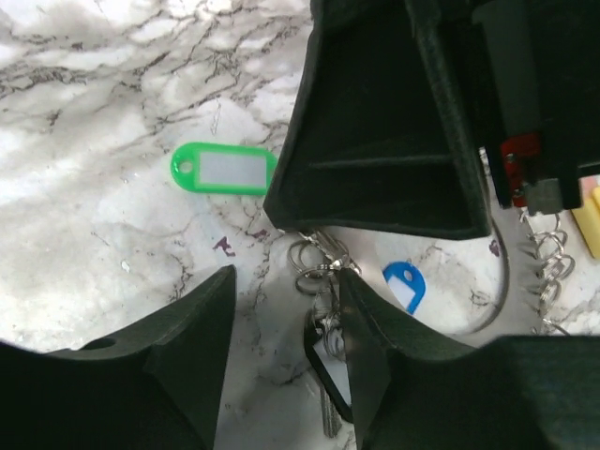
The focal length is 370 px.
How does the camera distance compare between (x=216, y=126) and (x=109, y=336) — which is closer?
(x=109, y=336)

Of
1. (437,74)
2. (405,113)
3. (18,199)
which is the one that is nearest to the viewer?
(437,74)

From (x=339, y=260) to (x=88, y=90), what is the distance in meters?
0.13

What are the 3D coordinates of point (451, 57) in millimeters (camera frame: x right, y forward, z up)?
(29, 71, 33)

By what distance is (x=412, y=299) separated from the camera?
181 millimetres

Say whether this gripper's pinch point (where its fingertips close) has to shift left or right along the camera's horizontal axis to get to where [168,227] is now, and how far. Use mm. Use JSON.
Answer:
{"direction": "left", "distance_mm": 49}

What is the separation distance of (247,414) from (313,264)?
0.07 metres

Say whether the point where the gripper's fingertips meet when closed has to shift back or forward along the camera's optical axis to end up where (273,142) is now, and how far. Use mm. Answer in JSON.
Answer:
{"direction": "forward", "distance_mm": 29}

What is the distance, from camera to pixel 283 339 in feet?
0.51

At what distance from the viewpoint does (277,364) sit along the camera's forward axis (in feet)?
0.49

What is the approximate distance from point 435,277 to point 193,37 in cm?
17.0

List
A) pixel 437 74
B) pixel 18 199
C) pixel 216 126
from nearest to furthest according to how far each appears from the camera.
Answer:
pixel 437 74
pixel 18 199
pixel 216 126

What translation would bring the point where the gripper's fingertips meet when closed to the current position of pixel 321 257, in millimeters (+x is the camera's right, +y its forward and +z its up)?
(15, 21, 6)

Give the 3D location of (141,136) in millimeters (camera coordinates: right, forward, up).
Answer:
(-69, 157, 40)

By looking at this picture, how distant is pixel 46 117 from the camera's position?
0.477ft

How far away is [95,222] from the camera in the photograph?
0.464 feet

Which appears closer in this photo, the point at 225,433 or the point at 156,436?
the point at 156,436

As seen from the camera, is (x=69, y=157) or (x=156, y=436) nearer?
(x=156, y=436)

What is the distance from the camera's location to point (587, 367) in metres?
0.03

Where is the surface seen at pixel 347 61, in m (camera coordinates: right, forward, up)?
(0.011, 0.088, 0.040)

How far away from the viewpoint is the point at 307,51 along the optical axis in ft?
0.28

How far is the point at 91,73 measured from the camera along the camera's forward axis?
6.15 inches

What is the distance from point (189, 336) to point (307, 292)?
8.0 centimetres

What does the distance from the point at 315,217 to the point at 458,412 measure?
3.49 inches

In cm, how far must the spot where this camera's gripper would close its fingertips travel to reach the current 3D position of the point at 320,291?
2.4

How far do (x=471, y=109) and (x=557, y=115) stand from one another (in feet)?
0.06

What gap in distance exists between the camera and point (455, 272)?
0.20 metres
